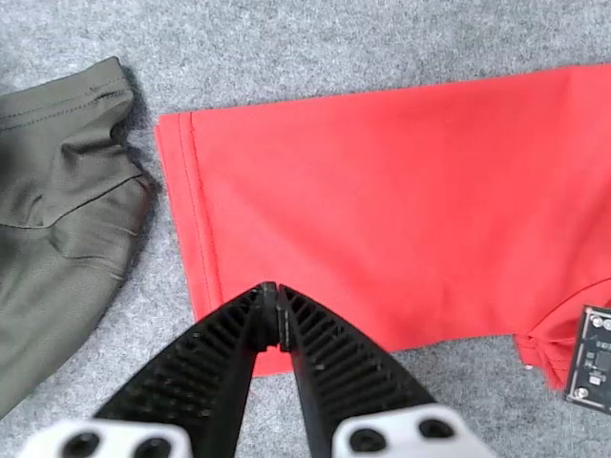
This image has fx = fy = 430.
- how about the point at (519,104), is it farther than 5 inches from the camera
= yes
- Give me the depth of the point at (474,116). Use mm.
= 257
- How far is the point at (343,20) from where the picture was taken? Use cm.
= 25.9
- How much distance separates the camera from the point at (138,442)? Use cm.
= 7.0
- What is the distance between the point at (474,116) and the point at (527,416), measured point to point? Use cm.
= 18.8
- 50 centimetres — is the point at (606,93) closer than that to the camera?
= yes
